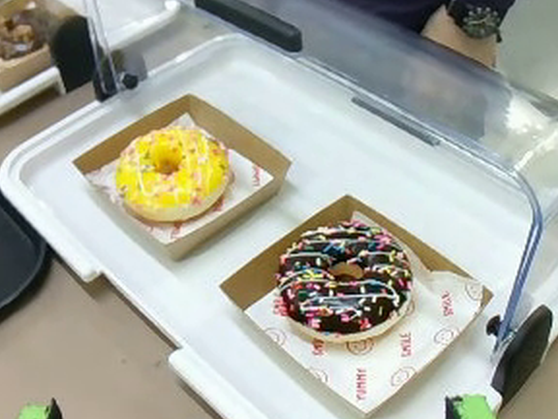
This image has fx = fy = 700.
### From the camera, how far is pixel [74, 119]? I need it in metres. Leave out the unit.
0.637

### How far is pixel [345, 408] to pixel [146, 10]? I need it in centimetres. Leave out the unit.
39.6

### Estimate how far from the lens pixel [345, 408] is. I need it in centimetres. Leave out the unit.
43.4

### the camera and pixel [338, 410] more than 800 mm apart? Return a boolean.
False

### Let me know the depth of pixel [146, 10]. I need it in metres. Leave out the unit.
0.619

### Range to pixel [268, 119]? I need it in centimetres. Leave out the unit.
65.4

